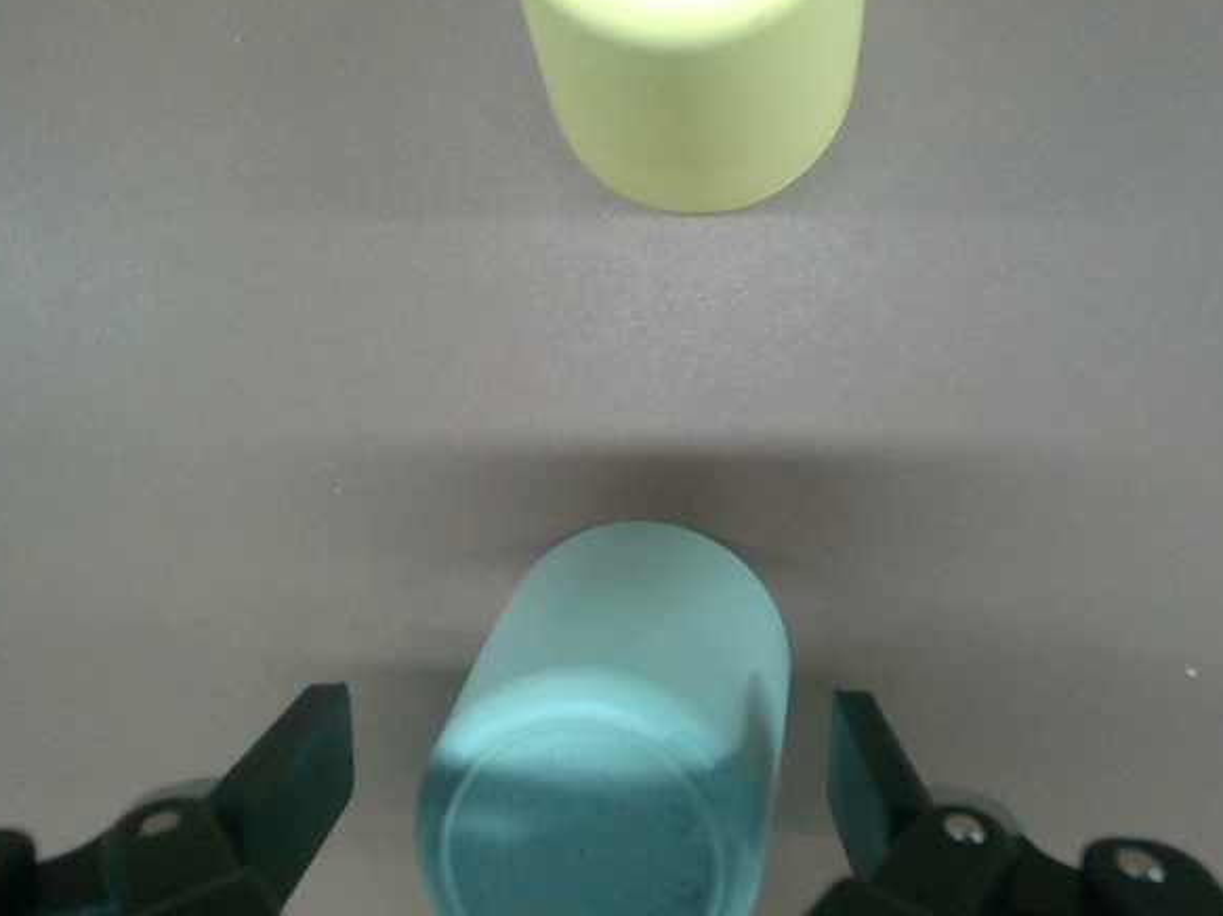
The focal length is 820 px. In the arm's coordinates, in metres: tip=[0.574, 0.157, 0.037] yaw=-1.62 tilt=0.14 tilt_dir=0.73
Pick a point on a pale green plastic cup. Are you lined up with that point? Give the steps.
Pale green plastic cup: at (606, 717)
Going straight down, the gripper lands at: (599, 710)
Offset right in the image ≈ 0.007 m
Offset up in the image ≈ 0.013 m
Image right, in the arm's axes = (cos(yaw), sin(yaw)) = (cos(-1.62), sin(-1.62)) = (-0.049, -0.999)
Image up, in the arm's axes = (-sin(yaw), cos(yaw)) = (0.999, -0.049)
Move = offset right * image right + offset up * image up = 0.007 * (-0.049, -0.999) + 0.013 * (0.999, -0.049) = (0.013, -0.008) m
Target = tip + move = (0.574, 0.157) + (0.013, -0.008) = (0.587, 0.149) m
Distance to move = sqrt(0.013^2 + (-0.008)^2) = 0.015 m
Lined up (within 0.02 m)? 0.015 < 0.02, so yes
